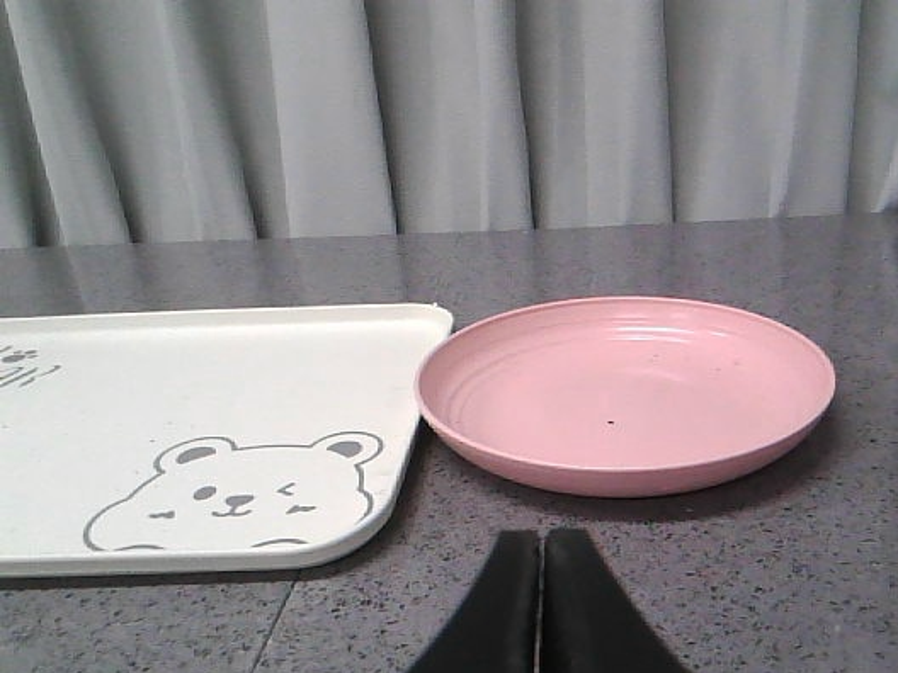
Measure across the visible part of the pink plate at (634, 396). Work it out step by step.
Physical size: about 18.4 cm
Edge pixels: (417, 396), (830, 396)
Size in pixels = 830 - 417 = 413 px
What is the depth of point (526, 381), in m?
0.440
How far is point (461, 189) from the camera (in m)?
0.777
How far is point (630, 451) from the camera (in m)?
0.372
